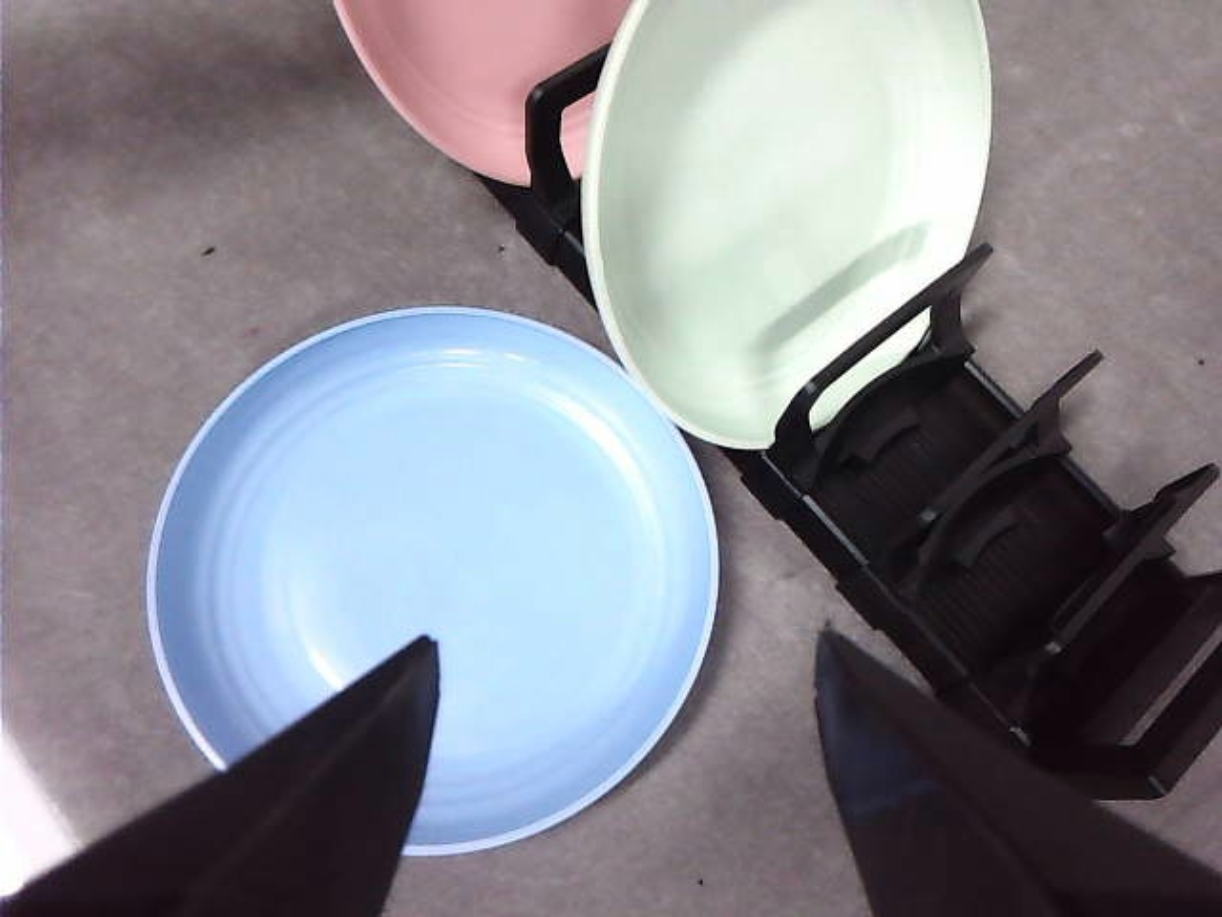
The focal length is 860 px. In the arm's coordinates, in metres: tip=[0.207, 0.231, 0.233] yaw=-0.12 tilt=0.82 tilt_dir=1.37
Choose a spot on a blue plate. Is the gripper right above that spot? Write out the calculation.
Blue plate: pixel (455, 476)
Spot straight below the gripper: (574, 779)
Gap right in the picture ≈ -0.050 m
Gap up in the picture ≈ 0.113 m
Picture right, in the arm's axes = (cos(yaw), sin(yaw)) = (cos(-0.12), sin(-0.12)) = (0.993, -0.120)
Picture up, in the arm's axes = (-sin(yaw), cos(yaw)) = (0.120, 0.993)
Move = gap right × picture right + gap up × picture up = -0.050 × (0.993, -0.120) + 0.113 × (0.120, 0.993) = (-0.036, 0.118) m
Goal = tip + move = (0.207, 0.231) + (-0.036, 0.118) = (0.171, 0.349) m
Length of the move = √((-0.036)² + 0.118²) = 0.123 m
Lined up (within 0.02 m)? 0.123 ≥ 0.02, so no
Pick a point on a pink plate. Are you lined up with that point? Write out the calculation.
Pink plate: pixel (455, 65)
Spot straight below the gripper: (574, 779)
Gap right in the picture ≈ -0.058 m
Gap up in the picture ≈ 0.264 m
Picture right, in the arm's axes = (cos(yaw), sin(yaw)) = (cos(-0.12), sin(-0.12)) = (0.993, -0.120)
Picture up, in the arm's axes = (-sin(yaw), cos(yaw)) = (0.120, 0.993)
Move = gap right × picture right + gap up × picture up = -0.058 × (0.993, -0.120) + 0.264 × (0.120, 0.993) = (-0.026, 0.269) m
Goal = tip + move = (0.207, 0.231) + (-0.026, 0.269) = (0.181, 0.500) m
Length of the move = √((-0.026)² + 0.269²) = 0.270 m
Lined up (within 0.02 m)? 0.270 ≥ 0.02, so no
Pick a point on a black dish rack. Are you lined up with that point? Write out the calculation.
Black dish rack: pixel (1037, 600)
Spot straight below the gripper: (574, 779)
Gap right in the picture ≈ 0.188 m
Gap up in the picture ≈ 0.073 m
Picture right, in the arm's axes = (cos(yaw), sin(yaw)) = (cos(-0.12), sin(-0.12)) = (0.993, -0.120)
Picture up, in the arm's axes = (-sin(yaw), cos(yaw)) = (0.120, 0.993)
Move = gap right × picture right + gap up × picture up = 0.188 × (0.993, -0.120) + 0.073 × (0.120, 0.993) = (0.195, 0.050) m
Goal = tip + move = (0.207, 0.231) + (0.195, 0.050) = (0.402, 0.281) m
Length of the move = √(0.195² + 0.050²) = 0.201 m
Lined up (within 0.02 m)? 0.201 ≥ 0.02, so no
